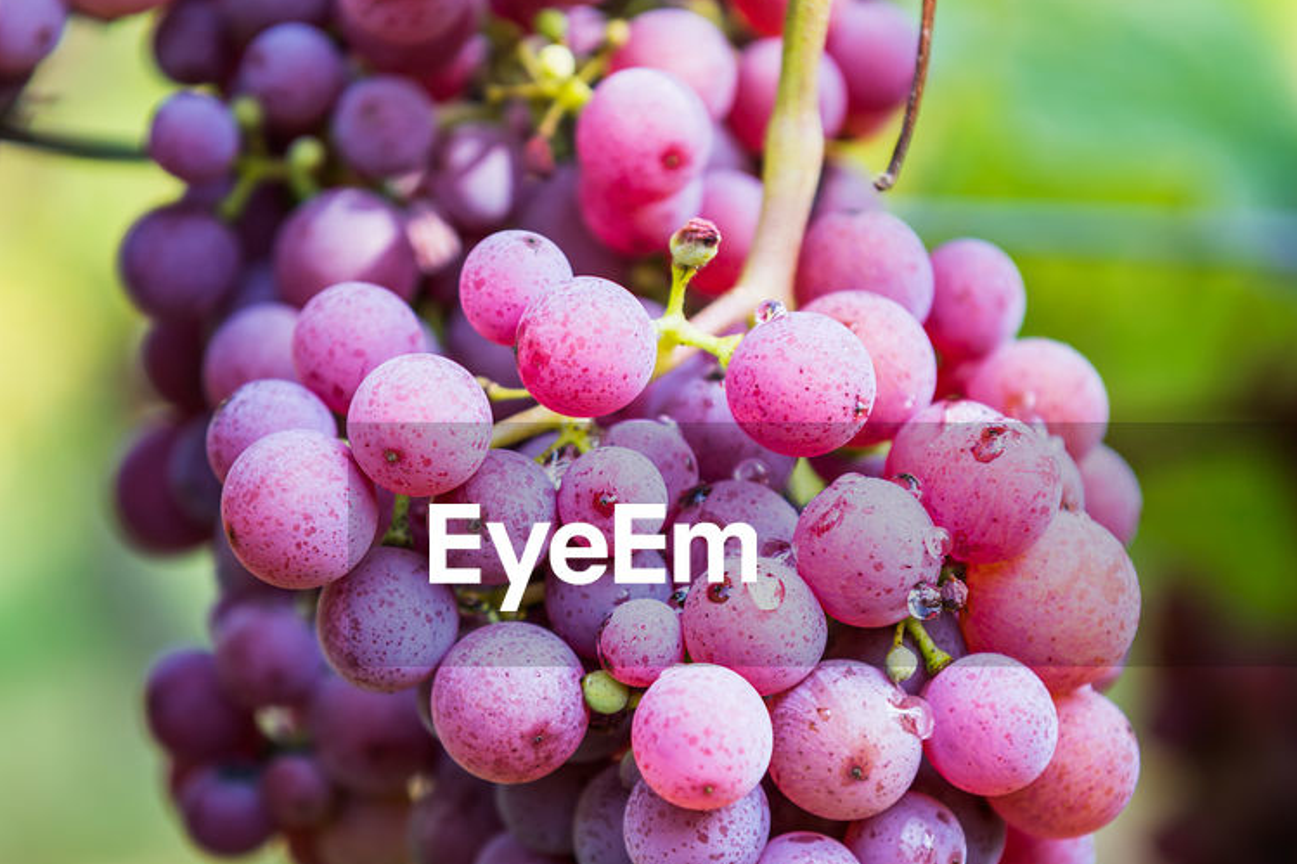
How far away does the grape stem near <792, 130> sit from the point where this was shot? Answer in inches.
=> 8.6 in
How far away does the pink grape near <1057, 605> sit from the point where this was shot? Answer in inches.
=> 7.9 in
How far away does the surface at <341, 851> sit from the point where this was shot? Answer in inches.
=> 10.6 in
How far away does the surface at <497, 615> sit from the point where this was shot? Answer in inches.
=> 8.0 in
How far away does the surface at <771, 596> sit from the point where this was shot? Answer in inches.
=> 7.6 in
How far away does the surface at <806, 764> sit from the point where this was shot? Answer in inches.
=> 7.6 in
